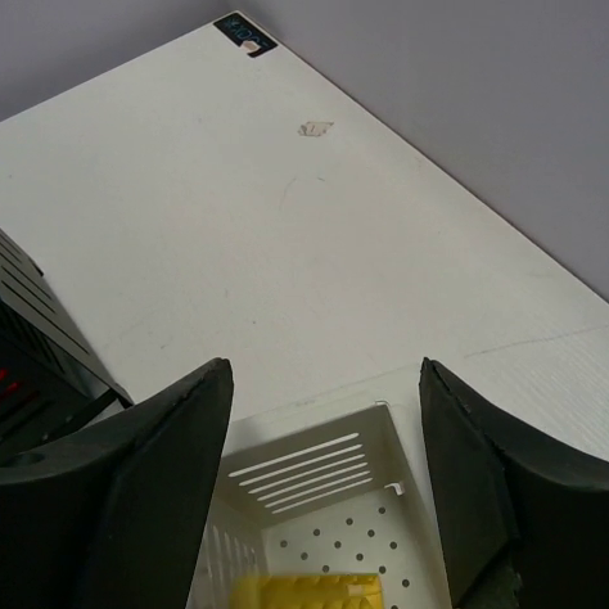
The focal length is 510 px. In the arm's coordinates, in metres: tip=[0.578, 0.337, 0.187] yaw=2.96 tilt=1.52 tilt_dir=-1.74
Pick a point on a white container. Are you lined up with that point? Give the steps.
White container: at (324, 488)
Where the gripper would land if it went straight down: (339, 418)
Gap right in the picture: about -0.016 m
Gap up in the picture: about -0.003 m
Picture right, in the arm's axes = (cos(yaw), sin(yaw)) = (cos(2.96), sin(2.96)) = (-0.984, 0.181)
Picture up, in the arm's axes = (-sin(yaw), cos(yaw)) = (-0.181, -0.984)
Move = gap right * picture right + gap up * picture up = -0.016 * (-0.984, 0.181) + (-0.003) * (-0.181, -0.984) = (0.016, 0.000) m
Target = tip + move = (0.578, 0.337) + (0.016, 0.000) = (0.594, 0.337) m
Length of the move = sqrt(0.016^2 + 0.000^2) = 0.016 m
Lined up (within 0.02 m)? 0.016 < 0.02, so yes
